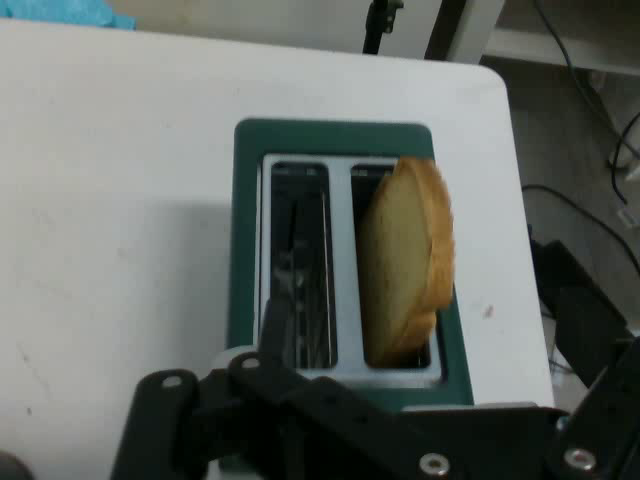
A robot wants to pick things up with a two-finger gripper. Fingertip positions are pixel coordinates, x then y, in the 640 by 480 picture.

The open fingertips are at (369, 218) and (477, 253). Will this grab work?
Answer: Yes

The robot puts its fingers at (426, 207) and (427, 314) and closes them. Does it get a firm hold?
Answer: No

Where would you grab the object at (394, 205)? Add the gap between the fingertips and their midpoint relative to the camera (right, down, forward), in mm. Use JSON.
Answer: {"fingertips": [[385, 236], [459, 234]], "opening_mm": 41, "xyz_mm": [56, -2, 331]}

